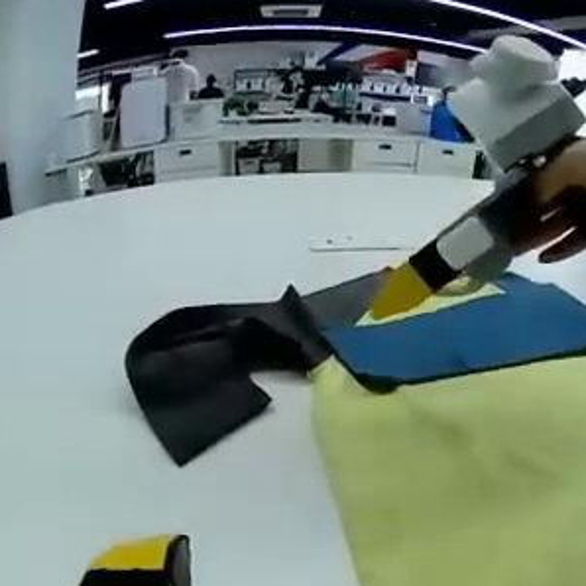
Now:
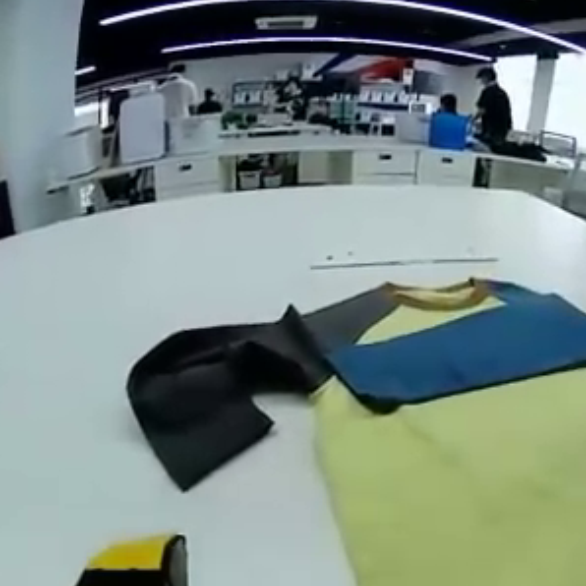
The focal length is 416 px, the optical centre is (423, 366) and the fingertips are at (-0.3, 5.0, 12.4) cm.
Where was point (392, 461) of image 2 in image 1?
[390, 440]
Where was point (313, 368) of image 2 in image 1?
[312, 347]
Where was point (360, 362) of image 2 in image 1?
[359, 343]
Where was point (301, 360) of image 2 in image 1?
[300, 339]
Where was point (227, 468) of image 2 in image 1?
[224, 444]
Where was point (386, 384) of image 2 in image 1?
[384, 364]
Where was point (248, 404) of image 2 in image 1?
[246, 380]
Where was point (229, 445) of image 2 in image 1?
[226, 421]
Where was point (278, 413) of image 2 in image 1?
[275, 390]
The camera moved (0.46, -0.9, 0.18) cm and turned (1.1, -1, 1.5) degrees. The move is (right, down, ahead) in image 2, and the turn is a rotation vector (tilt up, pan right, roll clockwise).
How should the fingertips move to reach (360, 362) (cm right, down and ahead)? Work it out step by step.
Same point in image 1: (359, 343)
Lens distortion: small
Without the rotation = (359, 343) rotated by (-1.1, 1, -1.5) degrees = (366, 353)
Disparity in y = 353 - 362 = -9 px, too small to triangulate
Estimated depth ≈ 36.9 cm
Right of the camera = (x - centre x) × depth / focal length = (360 - 423) × 36.9 / 416 = -5.6 cm
Down from the camera = (y - centre y) × depth / focal length = (362 - 366) × 36.9 / 416 = -0.4 cm
Offset = (right, down, depth) - fingertips = (-5.6, -0.4, 36.9) - (-0.3, 5.0, 12.4) = (-5.3, -5.4, 24.5) cm
Between the fingers? no
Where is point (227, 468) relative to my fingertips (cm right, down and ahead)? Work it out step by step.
Same point in image 1: (224, 444)
Lens distortion: too large to triangulate
Estimated depth ≈ 26.3 cm
Right of the camera ≈ -13.8 cm
Down from the camera ≈ 7.2 cm
Offset = (right, down, depth) - fingertips = (-13.8, 7.2, 26.3) - (-0.3, 5.0, 12.4) = (-13.5, 2.2, 13.9) cm
Between the fingers? no
